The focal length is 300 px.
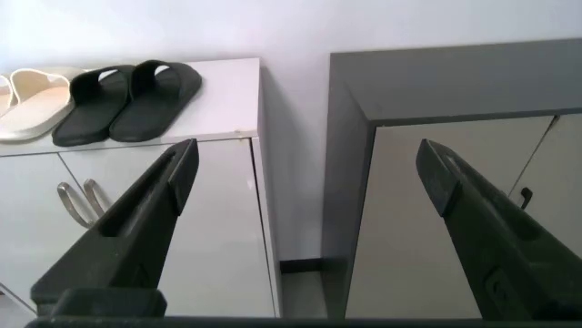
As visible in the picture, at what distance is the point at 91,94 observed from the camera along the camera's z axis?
46.2 centimetres

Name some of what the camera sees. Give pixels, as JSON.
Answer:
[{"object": "dark cabinet", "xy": [436, 82]}]

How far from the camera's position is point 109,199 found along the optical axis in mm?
442

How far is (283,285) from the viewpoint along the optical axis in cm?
91.7
